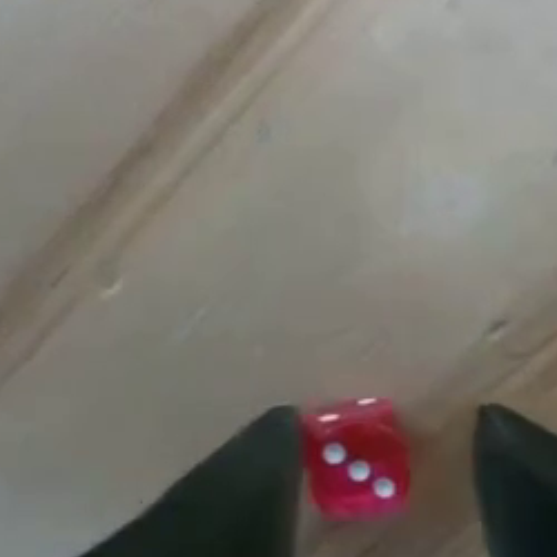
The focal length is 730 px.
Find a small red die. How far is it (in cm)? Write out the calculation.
Pixel: (357, 453)
Endpoints: (345, 401), (368, 515)
Apparent size = √((368 − 345)² + (515 − 401)²) = 116 px
Real size ≈ 1.7 cm
Distance from the camera = focal length × real size ÷ apparent size = 730 × 1.7 ÷ 116 = 10.7 cm
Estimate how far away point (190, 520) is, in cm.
6.9
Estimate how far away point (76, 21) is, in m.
0.103
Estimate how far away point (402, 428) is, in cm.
11.0
